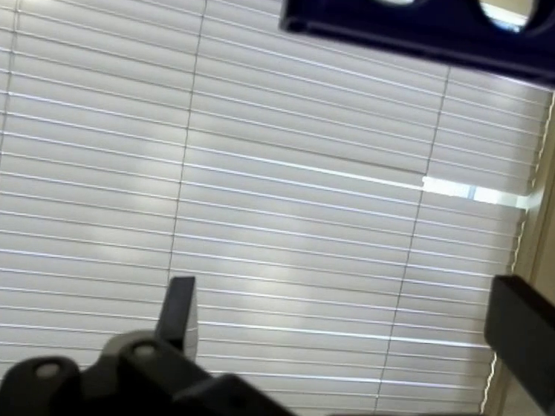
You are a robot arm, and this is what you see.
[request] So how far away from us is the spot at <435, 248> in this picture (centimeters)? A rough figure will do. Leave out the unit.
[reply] 75
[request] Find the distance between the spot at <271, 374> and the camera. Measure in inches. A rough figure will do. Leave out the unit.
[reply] 28
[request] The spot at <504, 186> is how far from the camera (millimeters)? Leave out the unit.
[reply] 778
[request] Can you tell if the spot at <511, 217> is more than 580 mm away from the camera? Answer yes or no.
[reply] yes
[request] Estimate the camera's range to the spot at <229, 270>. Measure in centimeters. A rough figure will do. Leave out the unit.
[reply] 66
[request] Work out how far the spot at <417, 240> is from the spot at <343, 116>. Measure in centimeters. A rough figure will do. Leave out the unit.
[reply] 20
